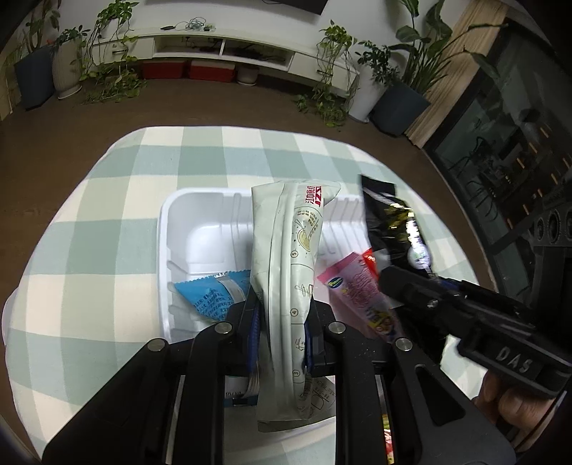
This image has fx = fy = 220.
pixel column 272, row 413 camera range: 8.3cm
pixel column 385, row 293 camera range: 12.0cm
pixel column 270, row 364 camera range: 8.8cm
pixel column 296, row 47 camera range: 119.1cm
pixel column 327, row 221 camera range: 25.0cm
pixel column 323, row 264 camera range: 21.8cm
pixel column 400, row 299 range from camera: 11.3cm
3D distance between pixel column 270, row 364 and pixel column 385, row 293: 7.9cm
